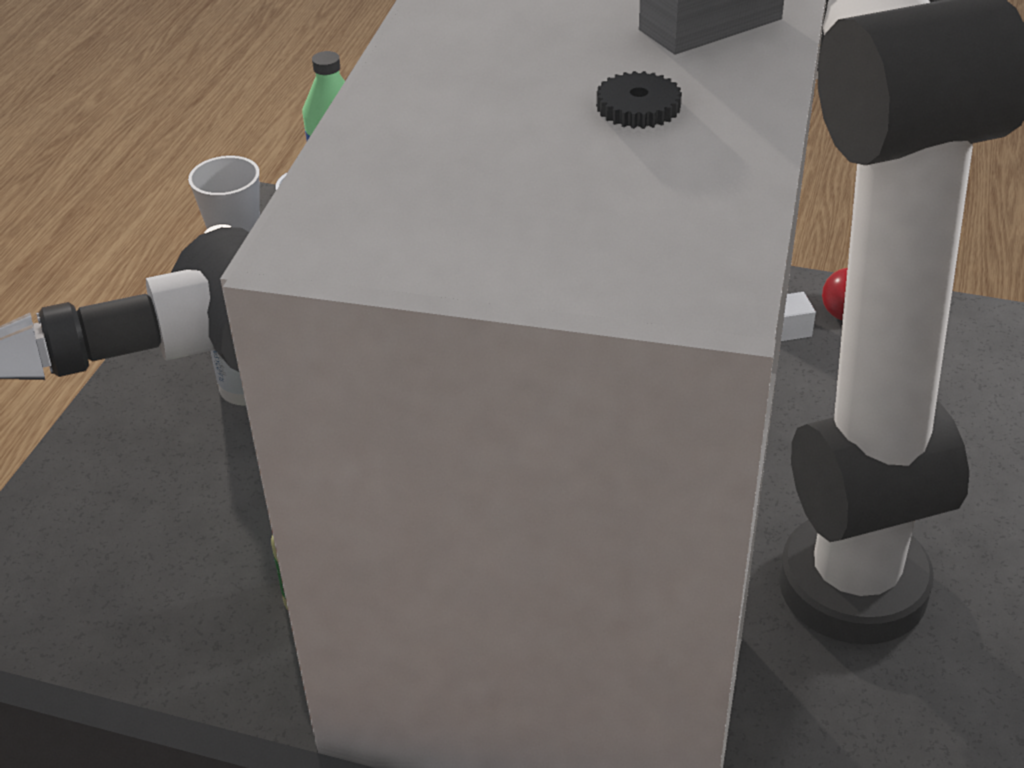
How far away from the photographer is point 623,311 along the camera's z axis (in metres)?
0.566

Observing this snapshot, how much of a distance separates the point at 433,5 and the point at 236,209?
2.781 feet

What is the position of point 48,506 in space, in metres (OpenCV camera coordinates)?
(-0.438, 0.116, 1.328)

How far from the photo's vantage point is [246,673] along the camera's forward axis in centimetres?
117.8

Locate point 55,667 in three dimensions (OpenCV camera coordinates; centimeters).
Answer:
(-38.5, 23.9, 118.7)

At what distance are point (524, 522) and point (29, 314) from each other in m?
0.616

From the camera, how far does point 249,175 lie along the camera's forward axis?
63.47 inches

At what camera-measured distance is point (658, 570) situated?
2.091 ft

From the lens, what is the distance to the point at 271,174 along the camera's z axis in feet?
9.658

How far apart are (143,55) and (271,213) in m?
2.912

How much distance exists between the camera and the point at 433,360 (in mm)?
584

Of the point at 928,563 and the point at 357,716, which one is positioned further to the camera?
the point at 928,563

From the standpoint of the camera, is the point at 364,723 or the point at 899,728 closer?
the point at 364,723

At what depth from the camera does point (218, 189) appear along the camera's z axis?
1.627 metres

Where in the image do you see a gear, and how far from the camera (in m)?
(638,99), 0.673 m

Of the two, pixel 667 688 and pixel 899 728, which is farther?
pixel 899 728

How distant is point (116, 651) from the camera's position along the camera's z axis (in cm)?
119.8

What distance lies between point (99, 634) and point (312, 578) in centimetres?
58.4
